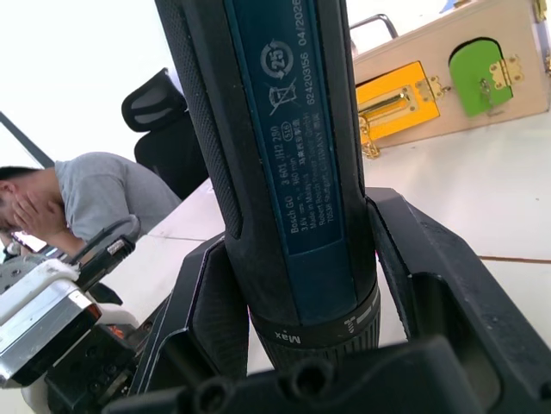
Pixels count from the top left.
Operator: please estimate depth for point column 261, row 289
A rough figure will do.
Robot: 8 cm
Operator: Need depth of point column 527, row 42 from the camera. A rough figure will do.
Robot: 29 cm
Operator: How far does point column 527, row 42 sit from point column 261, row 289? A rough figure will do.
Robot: 36 cm
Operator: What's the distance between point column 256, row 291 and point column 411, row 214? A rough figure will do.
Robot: 4 cm
